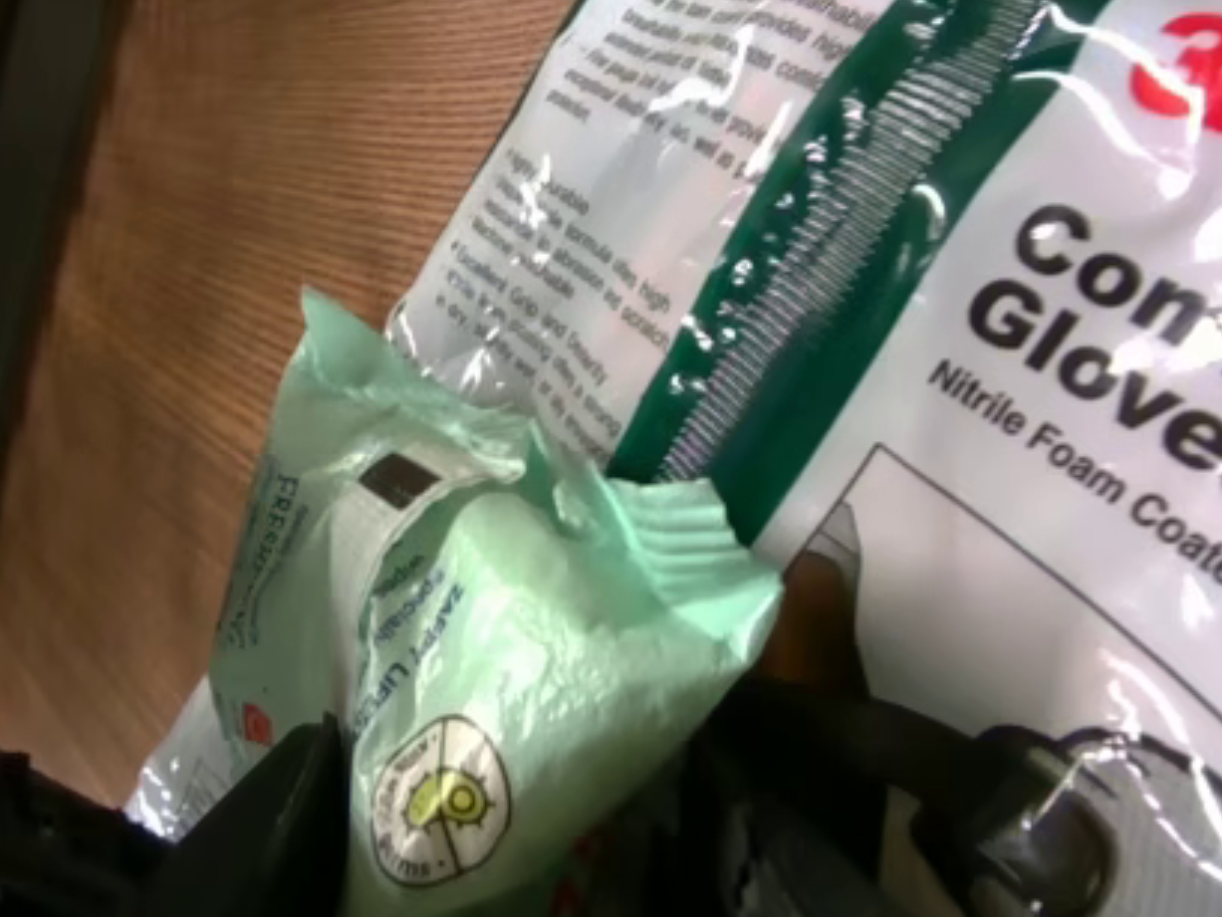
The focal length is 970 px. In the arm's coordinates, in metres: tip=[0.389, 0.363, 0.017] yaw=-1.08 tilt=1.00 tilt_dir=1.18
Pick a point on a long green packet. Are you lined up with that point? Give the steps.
Long green packet: pixel (497, 601)
Going straight down, the gripper lands at: (508, 772)
Error right in the image ≈ 0.009 m
Error up in the image ≈ 0.015 m
Image right, in the arm's axes = (cos(yaw), sin(yaw)) = (cos(-1.08), sin(-1.08)) = (0.471, -0.882)
Image up, in the arm's axes = (-sin(yaw), cos(yaw)) = (0.882, 0.471)
Move = error right × image right + error up × image up = 0.009 × (0.471, -0.882) + 0.015 × (0.882, 0.471) = (0.017, -0.001) m
Target = tip + move = (0.389, 0.363) + (0.017, -0.001) = (0.406, 0.362) m
Length of the move = √(0.017² + (-0.001)²) = 0.017 m
Lined up (within 0.02 m)? 0.017 < 0.02, so yes
